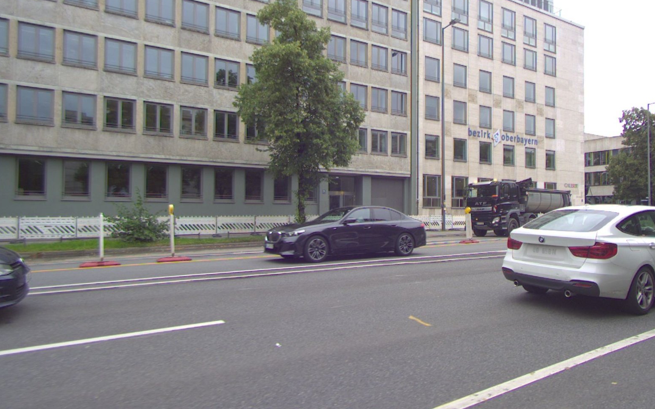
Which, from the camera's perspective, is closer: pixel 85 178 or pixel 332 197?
pixel 85 178

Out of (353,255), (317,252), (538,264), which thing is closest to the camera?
(538,264)

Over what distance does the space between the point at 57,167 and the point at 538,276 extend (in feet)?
78.3

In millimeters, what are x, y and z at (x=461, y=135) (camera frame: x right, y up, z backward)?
(11251, 5545, -34228)

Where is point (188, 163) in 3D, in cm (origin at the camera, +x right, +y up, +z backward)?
(-808, 230, -2514)

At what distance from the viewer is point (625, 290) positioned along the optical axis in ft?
17.5

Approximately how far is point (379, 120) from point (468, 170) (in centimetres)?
967

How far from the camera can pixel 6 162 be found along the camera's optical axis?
21380 mm

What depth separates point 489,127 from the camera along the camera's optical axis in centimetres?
3577

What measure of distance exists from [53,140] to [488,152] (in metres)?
31.0

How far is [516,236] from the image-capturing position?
525 cm

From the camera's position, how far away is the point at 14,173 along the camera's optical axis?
70.9ft

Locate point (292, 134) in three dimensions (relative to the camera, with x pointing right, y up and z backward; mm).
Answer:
(-1582, 3116, -19344)

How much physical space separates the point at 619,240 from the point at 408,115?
27360 millimetres

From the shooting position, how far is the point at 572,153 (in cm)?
4120

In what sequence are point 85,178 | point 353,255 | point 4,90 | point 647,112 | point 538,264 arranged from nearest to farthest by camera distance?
point 538,264 → point 353,255 → point 4,90 → point 85,178 → point 647,112

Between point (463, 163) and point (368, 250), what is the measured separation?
23.7 metres

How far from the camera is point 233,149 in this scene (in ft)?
84.5

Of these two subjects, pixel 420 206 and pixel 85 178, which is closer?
pixel 85 178

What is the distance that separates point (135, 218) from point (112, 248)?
1.68m

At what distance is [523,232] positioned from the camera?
5.31 metres

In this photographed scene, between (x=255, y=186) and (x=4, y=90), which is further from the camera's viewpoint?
(x=255, y=186)

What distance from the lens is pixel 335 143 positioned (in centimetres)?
2301
